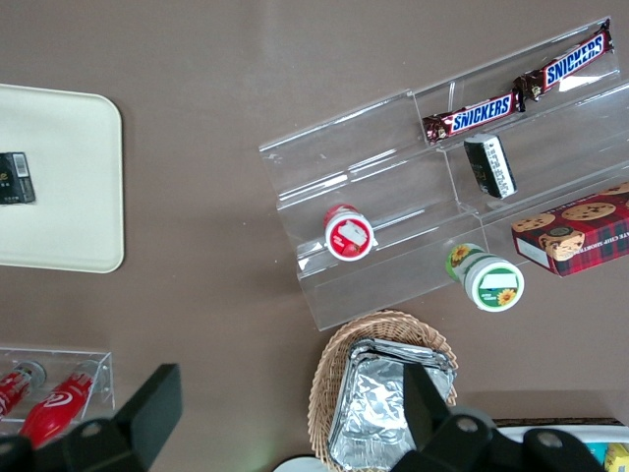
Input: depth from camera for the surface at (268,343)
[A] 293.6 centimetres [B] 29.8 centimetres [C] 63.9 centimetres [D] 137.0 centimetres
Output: [C]
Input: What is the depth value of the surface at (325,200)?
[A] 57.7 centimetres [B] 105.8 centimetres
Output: [A]
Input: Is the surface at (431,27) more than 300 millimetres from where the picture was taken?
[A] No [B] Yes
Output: [B]
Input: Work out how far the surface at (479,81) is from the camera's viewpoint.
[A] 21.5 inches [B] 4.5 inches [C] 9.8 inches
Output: [A]
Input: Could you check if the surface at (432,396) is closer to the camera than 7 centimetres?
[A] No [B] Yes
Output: [A]
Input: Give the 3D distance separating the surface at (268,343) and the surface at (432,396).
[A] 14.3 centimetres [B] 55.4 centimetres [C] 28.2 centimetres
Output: [B]
